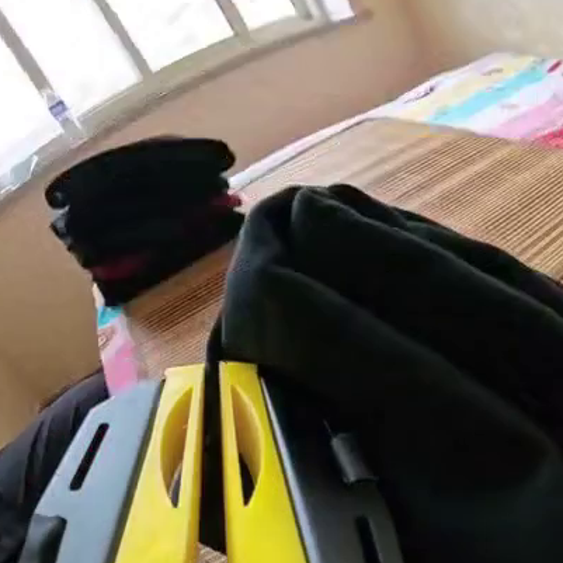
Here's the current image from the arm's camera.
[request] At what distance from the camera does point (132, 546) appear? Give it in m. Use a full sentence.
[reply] The distance between the lens and point (132, 546) is 0.055 m.
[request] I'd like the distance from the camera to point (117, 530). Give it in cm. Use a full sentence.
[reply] The distance between the lens and point (117, 530) is 5.7 cm.
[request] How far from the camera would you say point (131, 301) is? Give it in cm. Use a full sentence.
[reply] The camera sees point (131, 301) at a depth of 77.8 cm.
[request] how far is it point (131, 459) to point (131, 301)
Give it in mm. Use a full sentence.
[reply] Point (131, 459) and point (131, 301) sit about 758 mm from each other.
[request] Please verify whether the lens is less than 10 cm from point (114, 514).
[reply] Yes.
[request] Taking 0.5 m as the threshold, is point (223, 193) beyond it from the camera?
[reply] Yes.
